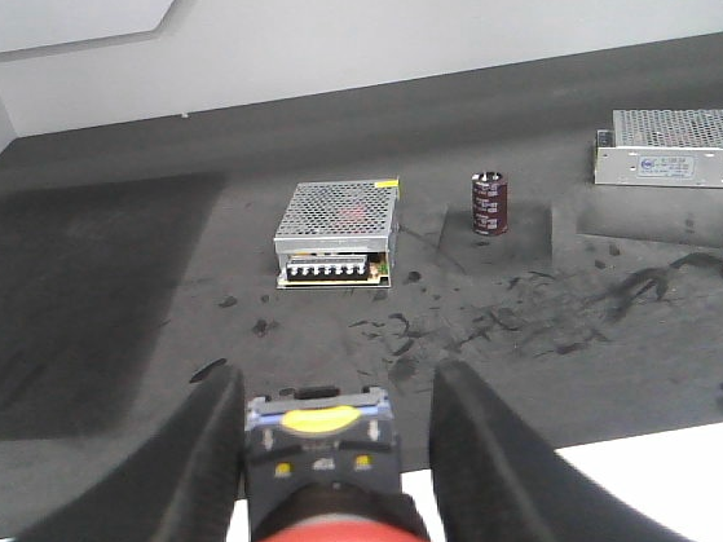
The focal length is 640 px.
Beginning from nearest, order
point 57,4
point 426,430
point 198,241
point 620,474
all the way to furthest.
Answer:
point 620,474
point 426,430
point 198,241
point 57,4

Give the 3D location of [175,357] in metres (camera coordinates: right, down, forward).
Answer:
(-0.140, 0.065, 0.479)

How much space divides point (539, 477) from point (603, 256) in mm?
487

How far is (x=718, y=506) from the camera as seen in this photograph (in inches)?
12.33

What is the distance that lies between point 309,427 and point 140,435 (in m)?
0.349

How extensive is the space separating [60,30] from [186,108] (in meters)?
0.199

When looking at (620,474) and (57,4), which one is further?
(57,4)

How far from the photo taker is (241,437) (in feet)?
0.355

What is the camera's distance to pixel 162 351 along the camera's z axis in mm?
489

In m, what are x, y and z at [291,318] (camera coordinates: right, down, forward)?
(-0.055, 0.038, 0.505)

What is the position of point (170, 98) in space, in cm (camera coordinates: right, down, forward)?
(-29.3, -26.4, 96.4)

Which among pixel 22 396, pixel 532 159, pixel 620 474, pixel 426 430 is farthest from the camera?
pixel 532 159

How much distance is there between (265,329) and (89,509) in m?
0.427

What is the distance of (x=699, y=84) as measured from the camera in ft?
2.715

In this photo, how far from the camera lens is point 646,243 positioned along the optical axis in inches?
21.23

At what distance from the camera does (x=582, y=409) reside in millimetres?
399

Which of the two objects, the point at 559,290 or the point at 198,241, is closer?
the point at 559,290

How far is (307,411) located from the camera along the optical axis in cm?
11.0

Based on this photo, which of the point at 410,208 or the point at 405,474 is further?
the point at 410,208

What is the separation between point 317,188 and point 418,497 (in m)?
0.347

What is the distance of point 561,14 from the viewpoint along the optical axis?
963mm

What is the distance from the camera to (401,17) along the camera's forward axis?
935 mm

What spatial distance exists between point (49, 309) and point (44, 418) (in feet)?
0.467
